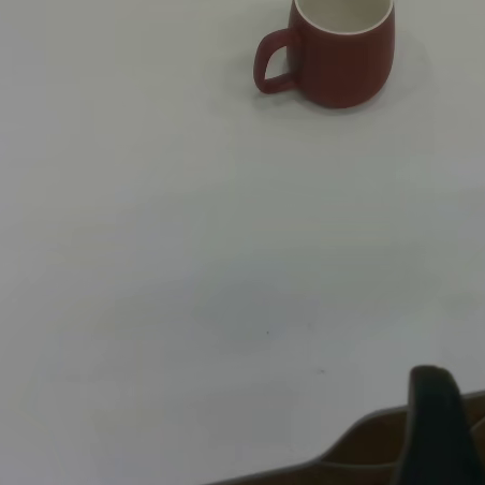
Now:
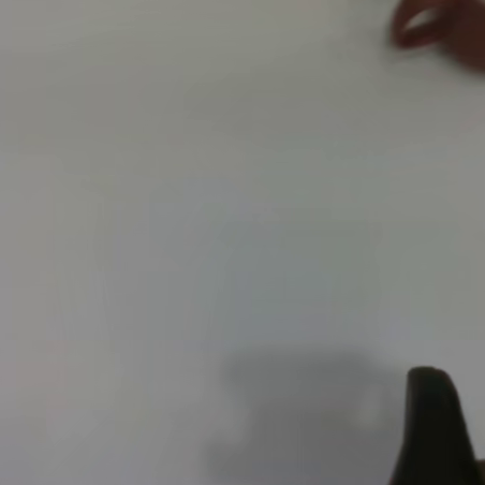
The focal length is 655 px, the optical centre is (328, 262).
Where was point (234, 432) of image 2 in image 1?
[153, 423]
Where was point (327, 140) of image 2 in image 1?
[215, 169]
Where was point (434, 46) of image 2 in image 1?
[294, 93]
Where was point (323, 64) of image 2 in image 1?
[205, 115]
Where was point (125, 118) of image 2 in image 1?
[33, 172]
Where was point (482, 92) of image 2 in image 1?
[338, 122]
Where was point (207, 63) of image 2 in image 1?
[105, 124]
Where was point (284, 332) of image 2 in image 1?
[193, 326]
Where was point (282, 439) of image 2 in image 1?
[201, 422]
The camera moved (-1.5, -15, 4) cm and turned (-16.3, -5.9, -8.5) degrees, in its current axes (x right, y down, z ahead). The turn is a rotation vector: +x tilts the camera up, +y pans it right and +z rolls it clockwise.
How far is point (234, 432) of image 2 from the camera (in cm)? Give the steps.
Match in image 1: (153, 423)
Lens distortion: small
Corrected for the turn = (153, 423) rotated by (16.3, 5.9, 8.5) degrees = (220, 211)
Disparity in y = 211 − 432 = -221 px
Pixels from centre = 211 − 262 = -51 px
Depth = (focal length × move down − pixels from centre × move ahead) ÷ disparity = (655 × (-15) − (-51) × 4) ÷ (-221) = (-9825 − (-204)) ÷ (-221) = -9621 ÷ (-221) = 43.5 cm
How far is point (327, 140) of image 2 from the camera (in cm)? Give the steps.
Match in image 1: (215, 169)
Lens distortion: small
Corrected for the turn = (215, 169) rotated by (16.3, 5.9, 8.5) degrees = (307, -44)
Disparity in y = -44 − 140 = -184 px
Pixels from centre = -44 − 262 = -306 px
Depth = (focal length × move down − pixels from centre × move ahead) ÷ disparity = (655 × (-15) − (-306) × 4) ÷ (-184) = (-9825 − (-1224)) ÷ (-184) = -8601 ÷ (-184) = 46.7 cm
